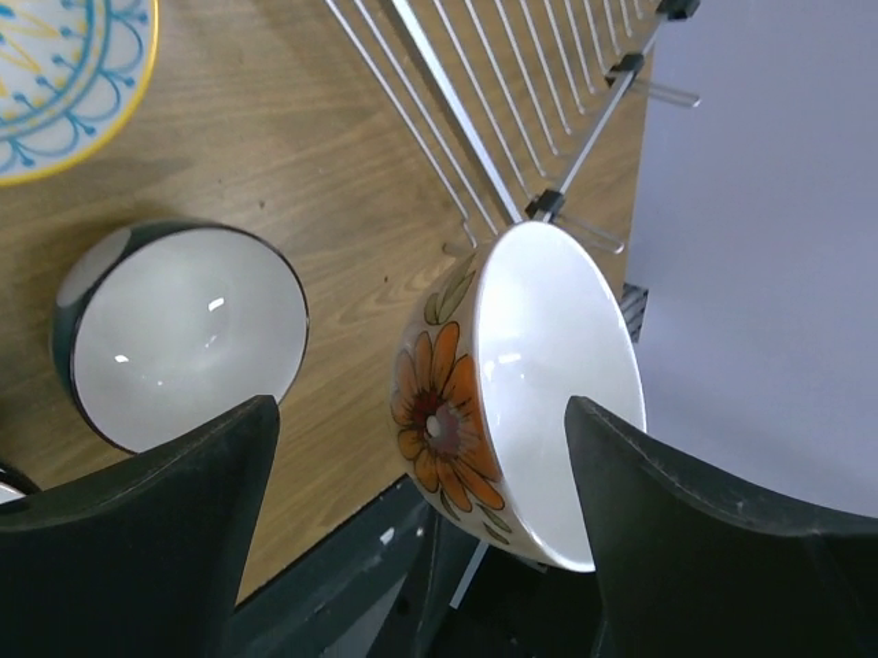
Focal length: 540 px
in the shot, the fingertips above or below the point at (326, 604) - above
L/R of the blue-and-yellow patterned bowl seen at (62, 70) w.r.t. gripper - left
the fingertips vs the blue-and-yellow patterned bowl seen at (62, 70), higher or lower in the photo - lower
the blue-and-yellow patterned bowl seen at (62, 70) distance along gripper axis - 11.8 centimeters
